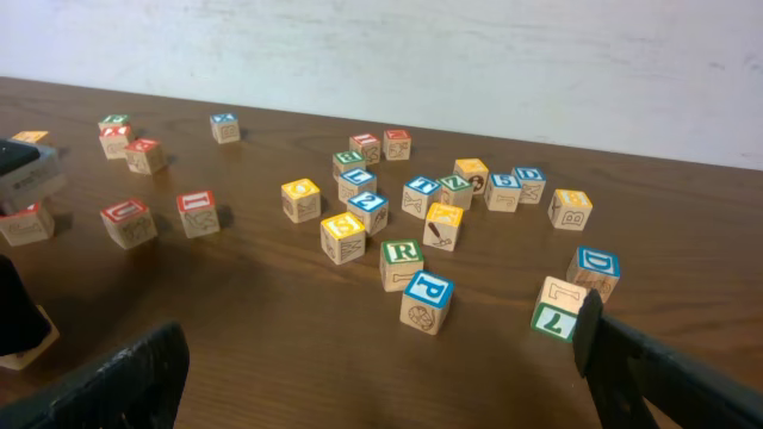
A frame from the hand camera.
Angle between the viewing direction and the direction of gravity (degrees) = 55 degrees
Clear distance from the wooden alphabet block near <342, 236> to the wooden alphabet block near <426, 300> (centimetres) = 6.6 centimeters
